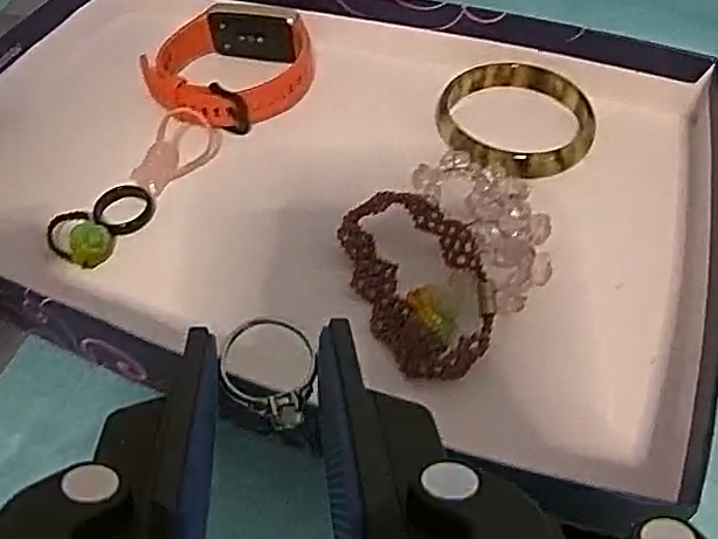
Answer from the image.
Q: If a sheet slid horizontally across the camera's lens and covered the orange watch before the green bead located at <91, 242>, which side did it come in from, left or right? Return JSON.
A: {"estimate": "right"}
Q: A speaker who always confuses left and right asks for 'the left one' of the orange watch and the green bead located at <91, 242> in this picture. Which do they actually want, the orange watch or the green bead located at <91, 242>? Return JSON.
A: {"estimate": "the orange watch"}
